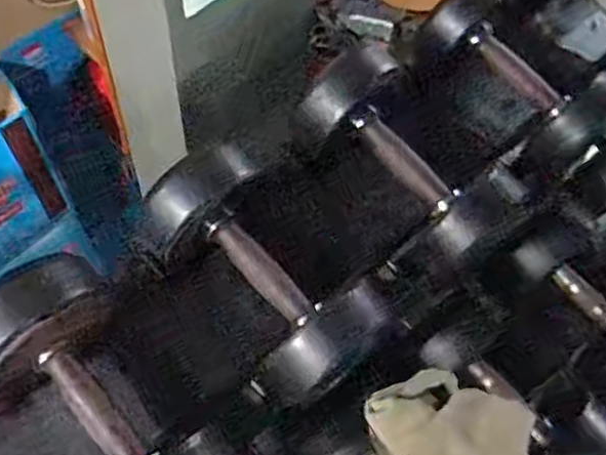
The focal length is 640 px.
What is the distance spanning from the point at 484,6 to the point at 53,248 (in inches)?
30.47

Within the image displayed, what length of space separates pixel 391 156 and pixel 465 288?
0.956ft

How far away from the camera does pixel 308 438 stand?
0.769 m

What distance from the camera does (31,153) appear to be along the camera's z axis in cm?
101.8

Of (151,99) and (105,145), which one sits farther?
(105,145)

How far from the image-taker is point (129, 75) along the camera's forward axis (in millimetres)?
924

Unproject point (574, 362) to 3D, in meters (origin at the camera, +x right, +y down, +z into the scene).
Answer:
(0.409, 0.204, 0.985)

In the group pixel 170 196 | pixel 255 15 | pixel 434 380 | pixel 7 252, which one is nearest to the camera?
pixel 434 380

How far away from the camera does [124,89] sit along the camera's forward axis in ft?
3.143

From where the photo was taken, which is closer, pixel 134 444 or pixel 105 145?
pixel 134 444

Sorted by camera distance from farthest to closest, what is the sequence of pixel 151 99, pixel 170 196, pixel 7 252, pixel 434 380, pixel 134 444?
pixel 7 252, pixel 151 99, pixel 170 196, pixel 134 444, pixel 434 380

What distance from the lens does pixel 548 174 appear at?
97.4 cm

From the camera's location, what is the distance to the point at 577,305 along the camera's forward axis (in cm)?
98.0

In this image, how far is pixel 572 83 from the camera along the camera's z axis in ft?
3.329

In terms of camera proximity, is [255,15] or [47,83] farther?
[47,83]

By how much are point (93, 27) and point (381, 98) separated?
42.5 cm

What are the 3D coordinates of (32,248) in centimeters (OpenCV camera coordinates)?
(-46.2, 3.6, 107.2)

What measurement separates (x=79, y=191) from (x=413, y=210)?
64.2 cm

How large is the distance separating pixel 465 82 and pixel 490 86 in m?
0.037

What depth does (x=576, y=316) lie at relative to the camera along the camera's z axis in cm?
98.2

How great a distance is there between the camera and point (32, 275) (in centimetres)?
56.9

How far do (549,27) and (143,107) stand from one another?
0.618 metres

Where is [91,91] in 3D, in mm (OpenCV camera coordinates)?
(-359, -230, 1084)
